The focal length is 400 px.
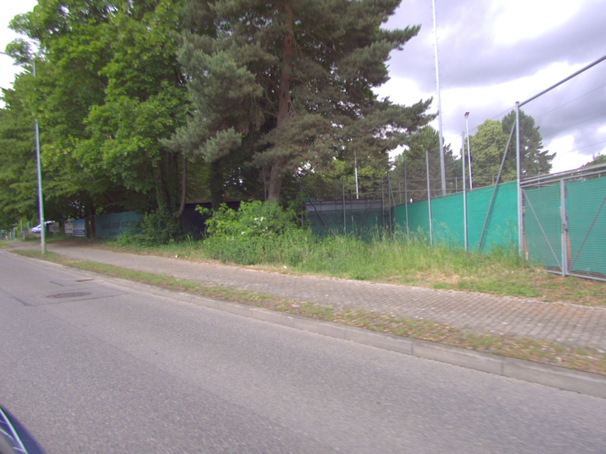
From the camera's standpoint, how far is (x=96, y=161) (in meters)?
17.5

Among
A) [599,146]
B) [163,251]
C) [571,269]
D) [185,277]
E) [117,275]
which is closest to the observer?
[599,146]

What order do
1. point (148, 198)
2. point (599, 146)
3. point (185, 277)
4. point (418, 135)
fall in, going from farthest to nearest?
point (148, 198)
point (418, 135)
point (185, 277)
point (599, 146)

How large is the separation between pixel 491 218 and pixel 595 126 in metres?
4.32

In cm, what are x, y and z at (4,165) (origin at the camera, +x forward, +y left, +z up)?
(2998, 2098, 422)

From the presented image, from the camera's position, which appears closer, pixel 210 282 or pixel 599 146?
pixel 599 146

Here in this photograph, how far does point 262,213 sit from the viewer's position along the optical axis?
14.1 metres

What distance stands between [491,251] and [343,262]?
421 cm

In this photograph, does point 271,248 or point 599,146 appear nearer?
point 599,146

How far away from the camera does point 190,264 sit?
1379 centimetres

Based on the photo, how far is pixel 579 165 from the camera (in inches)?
300

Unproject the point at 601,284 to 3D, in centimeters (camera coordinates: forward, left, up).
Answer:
(662, -512, -96)

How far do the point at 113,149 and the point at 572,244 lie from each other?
580 inches

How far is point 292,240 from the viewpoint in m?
13.3

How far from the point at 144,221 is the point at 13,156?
1469 centimetres

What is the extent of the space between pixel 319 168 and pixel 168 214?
11142mm

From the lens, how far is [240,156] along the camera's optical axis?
1973 centimetres

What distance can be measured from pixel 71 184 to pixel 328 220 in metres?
13.8

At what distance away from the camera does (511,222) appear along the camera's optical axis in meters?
10.1

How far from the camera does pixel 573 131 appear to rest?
759 cm

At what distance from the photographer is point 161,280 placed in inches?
401

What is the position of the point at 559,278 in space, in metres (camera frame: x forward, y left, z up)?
(7.67, -5.06, -1.00)

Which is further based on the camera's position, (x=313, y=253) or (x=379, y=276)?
(x=313, y=253)
